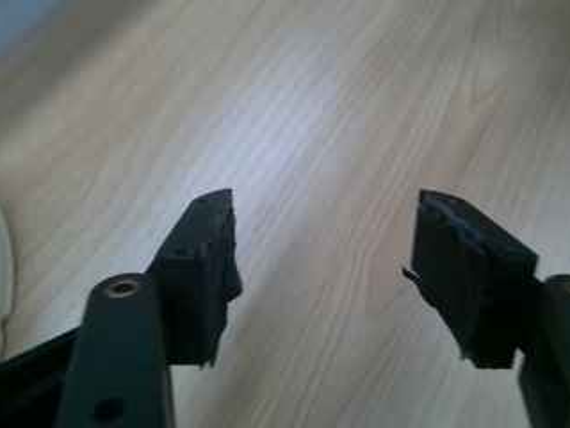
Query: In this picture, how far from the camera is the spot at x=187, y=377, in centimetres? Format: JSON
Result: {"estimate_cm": 14.2}
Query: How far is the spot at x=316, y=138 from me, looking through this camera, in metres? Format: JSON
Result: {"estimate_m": 0.183}
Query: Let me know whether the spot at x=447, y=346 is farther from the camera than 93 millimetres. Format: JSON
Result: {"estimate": true}
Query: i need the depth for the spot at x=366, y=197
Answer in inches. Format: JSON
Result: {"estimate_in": 6.9}
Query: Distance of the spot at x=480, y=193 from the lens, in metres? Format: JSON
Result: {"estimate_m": 0.182}
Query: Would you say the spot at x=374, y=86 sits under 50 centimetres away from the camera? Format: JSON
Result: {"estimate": true}
